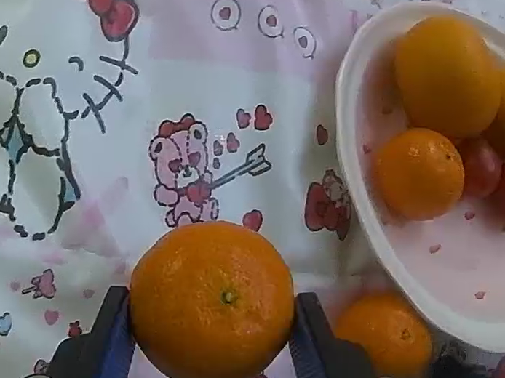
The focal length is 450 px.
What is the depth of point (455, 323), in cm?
17.0
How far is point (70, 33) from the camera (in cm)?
17.2
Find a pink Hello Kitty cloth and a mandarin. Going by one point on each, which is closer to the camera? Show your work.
Pink Hello Kitty cloth: pixel (33, 73), depth ≈ 16.4 cm
Mandarin: pixel (212, 305), depth ≈ 9.9 cm
Depths: 9.9 < 16.4
Closer: mandarin
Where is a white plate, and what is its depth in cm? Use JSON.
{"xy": [485, 298], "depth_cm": 19.6}
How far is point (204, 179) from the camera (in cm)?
18.6
